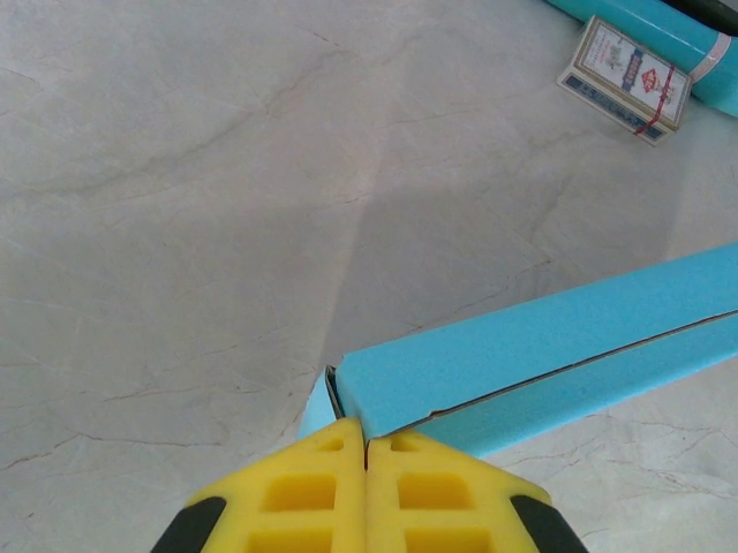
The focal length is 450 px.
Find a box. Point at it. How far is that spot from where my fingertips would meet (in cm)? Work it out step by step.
Where the fingertips would meet: at (366, 449), depth ≈ 9.3 cm
Box: at (614, 74), depth ≈ 31.3 cm
Ahead = object depth − fingertip depth = 31.3 − 9.3 = 22.0 cm
Right of the fingertips ≈ 17.5 cm
Down from the fingertips ≈ -17.8 cm
Total distance = √(ahead² + right² + down²) = √(22.0² + 17.5² + (-17.8)²) = 33.3 cm
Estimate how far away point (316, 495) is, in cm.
7.3
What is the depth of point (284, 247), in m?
0.240
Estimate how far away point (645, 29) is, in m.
0.323
